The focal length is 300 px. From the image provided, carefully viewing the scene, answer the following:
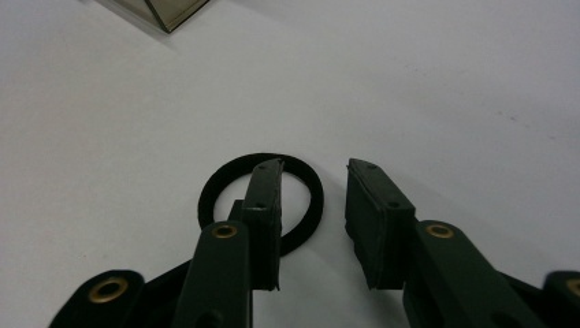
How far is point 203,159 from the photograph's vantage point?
0.137 m

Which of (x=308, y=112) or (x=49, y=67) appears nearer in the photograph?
(x=308, y=112)

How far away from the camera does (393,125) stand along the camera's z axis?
13.3 centimetres

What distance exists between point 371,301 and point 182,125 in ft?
0.380

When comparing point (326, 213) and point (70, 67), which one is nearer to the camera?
point (326, 213)

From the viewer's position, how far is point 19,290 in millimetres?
118

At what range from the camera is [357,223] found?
0.085 m

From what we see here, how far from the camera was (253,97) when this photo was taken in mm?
152

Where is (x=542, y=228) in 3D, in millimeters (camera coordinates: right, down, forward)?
(89, 23, 103)

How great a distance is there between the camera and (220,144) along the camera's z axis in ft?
0.459

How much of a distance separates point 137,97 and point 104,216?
0.069 metres

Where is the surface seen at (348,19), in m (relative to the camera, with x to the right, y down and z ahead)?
(0.034, -0.084, 0.172)

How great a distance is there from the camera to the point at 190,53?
17.6 cm

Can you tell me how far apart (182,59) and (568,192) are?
0.192 metres

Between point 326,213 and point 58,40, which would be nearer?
point 326,213

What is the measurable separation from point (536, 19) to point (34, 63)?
0.298m

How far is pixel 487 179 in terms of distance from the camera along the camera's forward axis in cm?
11.5
